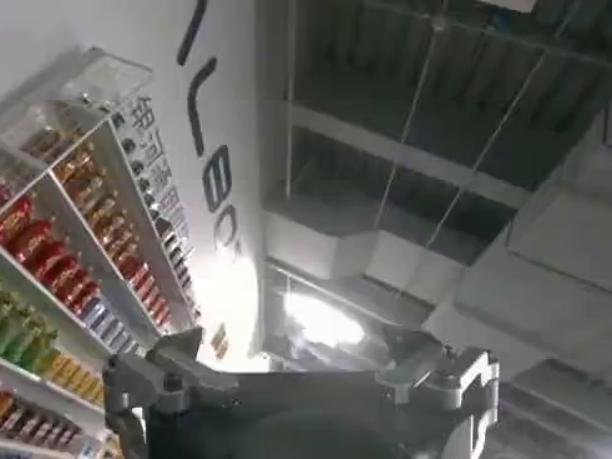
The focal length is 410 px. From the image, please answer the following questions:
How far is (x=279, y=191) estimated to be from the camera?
5.138 m

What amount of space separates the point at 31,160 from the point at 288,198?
3671 millimetres

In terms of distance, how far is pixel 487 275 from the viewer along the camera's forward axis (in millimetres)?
3901

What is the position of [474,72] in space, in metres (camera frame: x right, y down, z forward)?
(1.488, -1.387, 3.791)

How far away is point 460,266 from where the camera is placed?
15.181 ft

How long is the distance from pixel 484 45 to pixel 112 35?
2.970m

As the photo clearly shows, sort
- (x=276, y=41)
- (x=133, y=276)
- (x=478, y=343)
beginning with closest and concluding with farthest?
(x=133, y=276) < (x=276, y=41) < (x=478, y=343)

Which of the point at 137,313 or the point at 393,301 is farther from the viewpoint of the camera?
the point at 393,301

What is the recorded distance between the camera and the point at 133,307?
266.3 cm

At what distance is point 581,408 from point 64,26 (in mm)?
6128

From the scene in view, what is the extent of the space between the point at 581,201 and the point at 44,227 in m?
3.167

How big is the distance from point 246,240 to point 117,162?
10.354 ft

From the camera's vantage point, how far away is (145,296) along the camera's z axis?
2736mm

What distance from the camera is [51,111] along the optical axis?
173.7 centimetres

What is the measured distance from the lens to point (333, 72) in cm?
436.6

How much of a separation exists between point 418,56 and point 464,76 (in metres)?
0.453

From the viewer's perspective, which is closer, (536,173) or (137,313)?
(137,313)

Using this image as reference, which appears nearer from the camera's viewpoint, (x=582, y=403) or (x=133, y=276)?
(x=133, y=276)

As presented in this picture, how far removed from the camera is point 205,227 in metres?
3.778

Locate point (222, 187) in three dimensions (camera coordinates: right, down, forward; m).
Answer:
(-0.768, -0.380, 3.745)

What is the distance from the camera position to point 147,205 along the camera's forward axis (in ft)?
7.402

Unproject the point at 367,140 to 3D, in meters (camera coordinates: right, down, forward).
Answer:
(0.579, -0.854, 4.044)

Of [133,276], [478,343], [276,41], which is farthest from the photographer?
[478,343]
